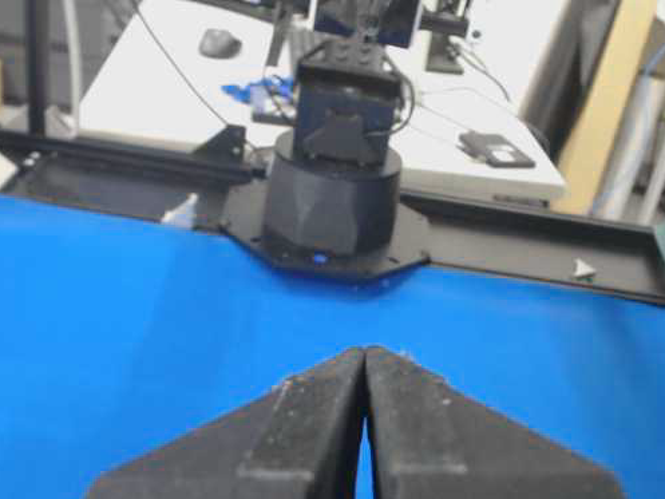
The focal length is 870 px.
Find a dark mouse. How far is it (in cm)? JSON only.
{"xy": [221, 42], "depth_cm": 141.0}
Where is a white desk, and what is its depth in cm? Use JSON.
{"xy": [190, 80], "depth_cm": 127.0}
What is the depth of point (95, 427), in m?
0.563
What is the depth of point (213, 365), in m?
0.641
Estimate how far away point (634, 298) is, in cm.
83.6
